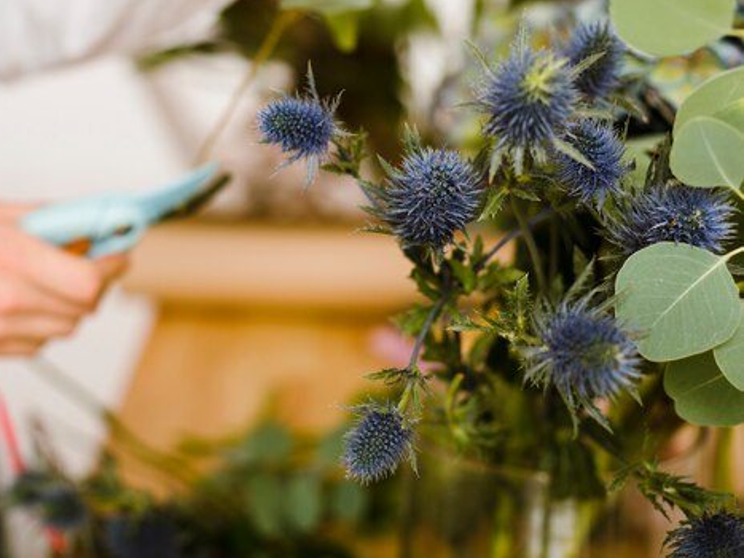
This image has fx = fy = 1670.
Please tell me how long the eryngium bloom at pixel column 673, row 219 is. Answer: The estimate for the length of the eryngium bloom at pixel column 673, row 219 is 1.8 inches.
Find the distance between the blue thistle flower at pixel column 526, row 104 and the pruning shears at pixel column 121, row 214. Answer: The vector from the blue thistle flower at pixel column 526, row 104 to the pruning shears at pixel column 121, row 214 has a length of 11.9 inches.
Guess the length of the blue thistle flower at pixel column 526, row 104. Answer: The physical length of the blue thistle flower at pixel column 526, row 104 comes to roughly 1.8 inches.
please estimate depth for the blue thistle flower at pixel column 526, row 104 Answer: The distance from the camera to the blue thistle flower at pixel column 526, row 104 is 22.4 inches.
